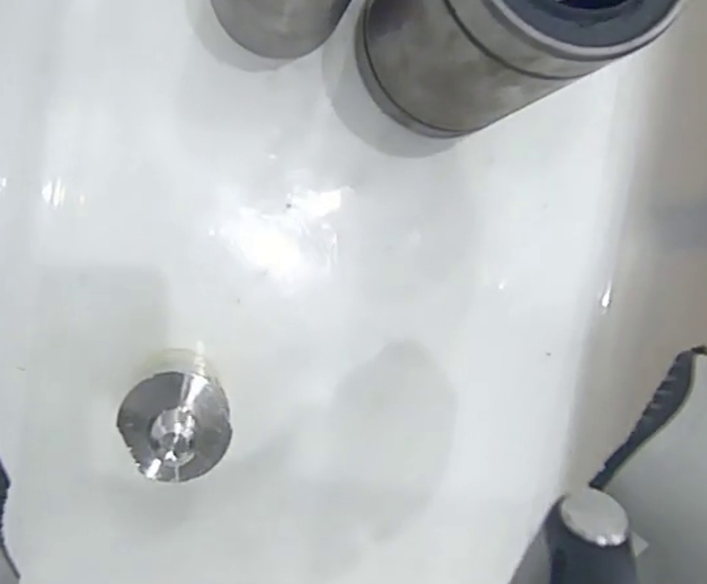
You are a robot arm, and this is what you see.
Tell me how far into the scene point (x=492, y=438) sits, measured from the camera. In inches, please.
about 7.9 in
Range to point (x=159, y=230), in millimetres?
about 173 mm
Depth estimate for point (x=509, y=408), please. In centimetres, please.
about 20.1 cm
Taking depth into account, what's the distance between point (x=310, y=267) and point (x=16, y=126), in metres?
about 0.087 m
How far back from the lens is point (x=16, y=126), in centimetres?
about 15.9 cm
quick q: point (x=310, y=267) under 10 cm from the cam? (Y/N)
N
